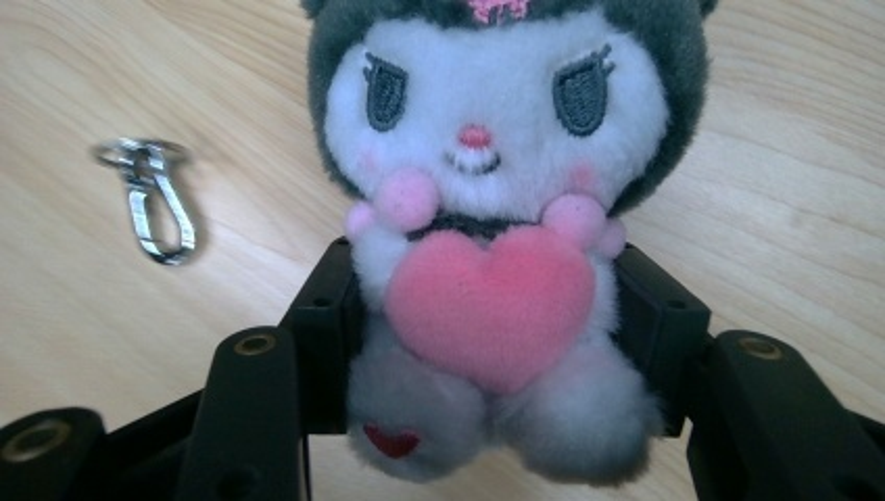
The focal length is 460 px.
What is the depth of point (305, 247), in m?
0.170
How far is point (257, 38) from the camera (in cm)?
17.5
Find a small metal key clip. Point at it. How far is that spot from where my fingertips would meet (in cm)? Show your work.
Where the fingertips would meet: pixel (477, 276), depth: about 11.2 cm
Small metal key clip: pixel (142, 159), depth: about 17.0 cm
Ahead = object depth - fingertip depth = 17.0 - 11.2 = 5.8 cm
Right of the fingertips: about -12.1 cm
Down from the fingertips: about -4.1 cm
Distance = sqrt(ahead^2 + right^2 + down^2) = sqrt(5.8^2 + (-12.1)^2 + (-4.1)^2) = 14.0 cm
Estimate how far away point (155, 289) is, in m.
0.176
